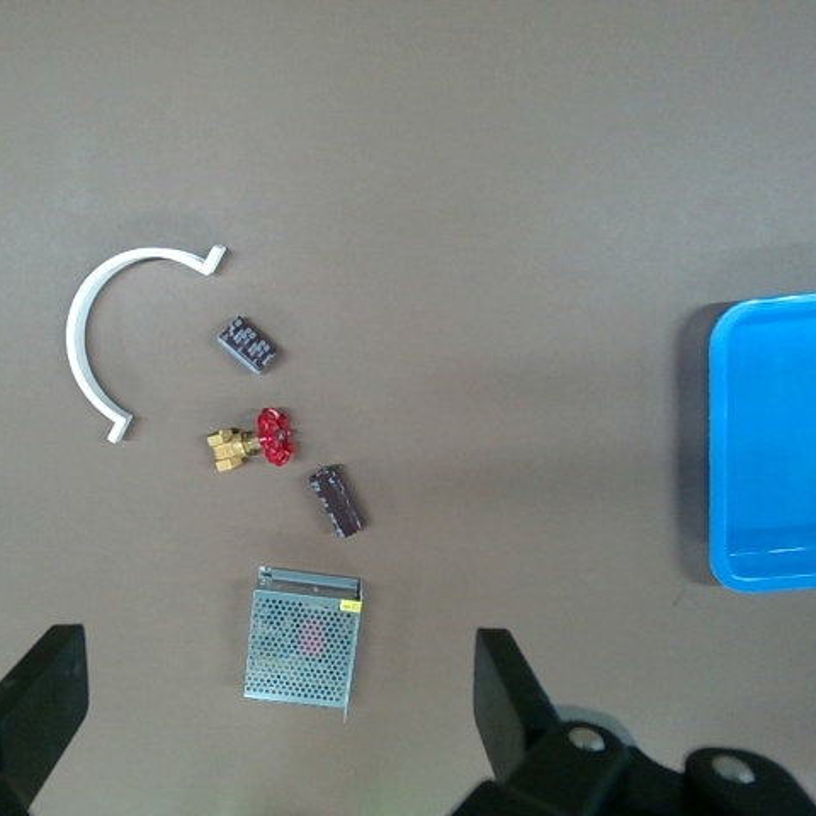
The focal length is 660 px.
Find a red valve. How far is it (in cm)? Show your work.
Location: (272, 425)
Edge pixels: (271, 409), (278, 465)
Size in pixels = √((278 − 271)² + (465 − 409)²) = 56 px
Real size ≈ 4.9 cm
Distance = focal length × real size / size in pixels = 660 × 4.9 / 56 = 57.8 cm
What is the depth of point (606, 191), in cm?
56.8
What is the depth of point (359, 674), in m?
0.649
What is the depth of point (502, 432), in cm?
60.6
